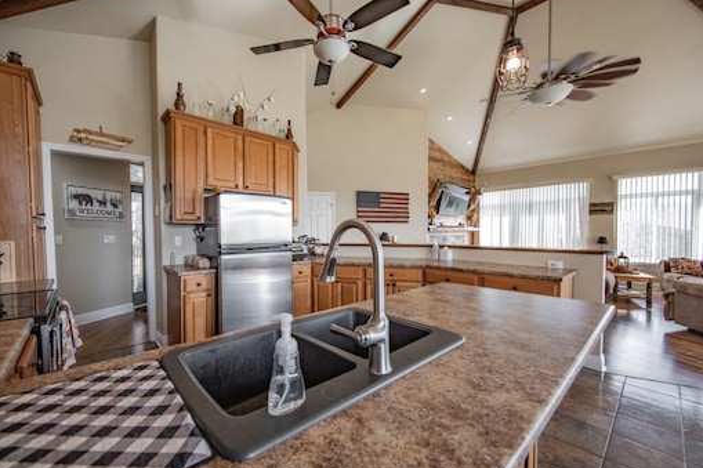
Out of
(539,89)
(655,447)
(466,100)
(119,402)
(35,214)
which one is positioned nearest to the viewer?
(119,402)

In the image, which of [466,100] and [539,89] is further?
[466,100]

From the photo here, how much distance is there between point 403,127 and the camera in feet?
20.0

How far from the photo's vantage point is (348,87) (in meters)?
5.24

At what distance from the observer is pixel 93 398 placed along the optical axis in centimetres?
57

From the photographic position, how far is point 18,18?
8.30ft

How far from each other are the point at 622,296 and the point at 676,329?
1867 mm

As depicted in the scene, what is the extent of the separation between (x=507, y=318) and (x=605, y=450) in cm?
127

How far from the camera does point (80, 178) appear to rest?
3.85m

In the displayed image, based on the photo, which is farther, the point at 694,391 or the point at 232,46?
the point at 232,46

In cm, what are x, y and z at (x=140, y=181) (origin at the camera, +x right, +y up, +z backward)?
(-342, 84, -476)

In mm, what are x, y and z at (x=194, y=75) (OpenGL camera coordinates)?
(-1708, 1697, -3241)

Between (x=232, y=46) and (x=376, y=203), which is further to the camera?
(x=376, y=203)

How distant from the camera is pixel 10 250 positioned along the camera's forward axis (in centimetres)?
202

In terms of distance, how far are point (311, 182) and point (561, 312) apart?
186 inches

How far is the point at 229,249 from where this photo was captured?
283 cm

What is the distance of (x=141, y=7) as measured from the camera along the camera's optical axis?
2.81 metres

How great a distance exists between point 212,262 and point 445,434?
286 cm

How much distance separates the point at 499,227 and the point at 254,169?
7.10 meters

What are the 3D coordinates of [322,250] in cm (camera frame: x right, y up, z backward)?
(-41, -22, -404)

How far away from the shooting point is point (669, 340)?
3.66m

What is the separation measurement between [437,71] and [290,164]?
3.12 m

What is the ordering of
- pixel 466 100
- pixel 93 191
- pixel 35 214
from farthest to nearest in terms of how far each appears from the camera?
pixel 466 100
pixel 93 191
pixel 35 214
